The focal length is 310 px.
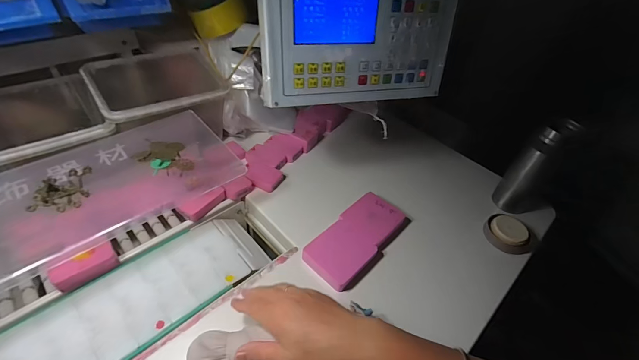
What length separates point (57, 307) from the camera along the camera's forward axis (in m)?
0.39

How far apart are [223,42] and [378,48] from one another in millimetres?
309

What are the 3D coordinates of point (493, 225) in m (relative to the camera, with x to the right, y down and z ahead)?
(0.293, 0.077, 0.527)

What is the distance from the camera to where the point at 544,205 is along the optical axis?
0.58 meters

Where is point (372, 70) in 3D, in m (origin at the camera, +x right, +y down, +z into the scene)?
(0.070, -0.145, 0.413)

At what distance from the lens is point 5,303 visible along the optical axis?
1.274 ft

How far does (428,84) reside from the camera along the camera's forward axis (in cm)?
45.1

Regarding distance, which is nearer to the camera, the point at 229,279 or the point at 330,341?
the point at 330,341

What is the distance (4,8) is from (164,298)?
1.216 ft

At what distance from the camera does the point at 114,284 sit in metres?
0.41

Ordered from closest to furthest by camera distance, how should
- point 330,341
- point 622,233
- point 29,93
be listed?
point 330,341 → point 29,93 → point 622,233

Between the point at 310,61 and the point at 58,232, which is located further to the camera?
the point at 58,232

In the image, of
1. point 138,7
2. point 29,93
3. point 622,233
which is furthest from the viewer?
point 622,233

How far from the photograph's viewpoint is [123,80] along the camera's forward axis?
61.5 cm

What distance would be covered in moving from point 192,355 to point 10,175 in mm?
327

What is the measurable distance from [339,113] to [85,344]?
1.969ft

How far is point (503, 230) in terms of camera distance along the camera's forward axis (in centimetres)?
51.8

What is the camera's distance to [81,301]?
15.32 inches

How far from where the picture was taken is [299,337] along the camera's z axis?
11.49 inches

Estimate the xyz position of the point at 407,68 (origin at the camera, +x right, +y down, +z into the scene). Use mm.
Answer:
(120, -152, 427)

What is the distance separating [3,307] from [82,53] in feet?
1.35

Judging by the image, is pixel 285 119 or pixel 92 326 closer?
pixel 92 326

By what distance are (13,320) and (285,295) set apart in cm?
33.4
